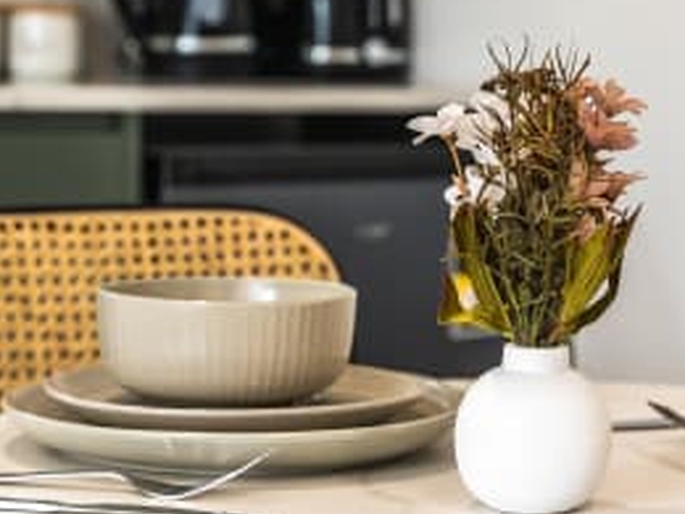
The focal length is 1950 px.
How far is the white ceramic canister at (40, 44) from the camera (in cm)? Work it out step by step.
Edges: (45, 4), (45, 83)
Real size ≈ 12.2 cm
Size in the image = 83 − 4 = 79 px
Depth = focal length × real size ÷ size in the image = 1950 × 12.2 ÷ 79 = 301.1 cm
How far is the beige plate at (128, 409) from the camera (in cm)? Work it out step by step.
Edges: (41, 390), (430, 393)
Real size ≈ 22.3 cm
Size in the image = √((430 − 41)² + (393 − 390)²) = 389 px
Depth = focal length × real size ÷ size in the image = 1950 × 22.3 ÷ 389 = 111.8 cm
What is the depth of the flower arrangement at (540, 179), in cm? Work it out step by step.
Edges: (527, 47), (525, 345)
Real size ≈ 15.3 cm
Size in the image = √((527 − 525)² + (345 − 47)²) = 298 px
Depth = focal length × real size ÷ size in the image = 1950 × 15.3 ÷ 298 = 100.1 cm
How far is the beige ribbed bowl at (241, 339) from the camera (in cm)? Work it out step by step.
Edges: (97, 339), (353, 339)
Real size ≈ 14.4 cm
Size in the image = 353 − 97 = 256 px
Depth = focal length × real size ÷ size in the image = 1950 × 14.4 ÷ 256 = 109.7 cm
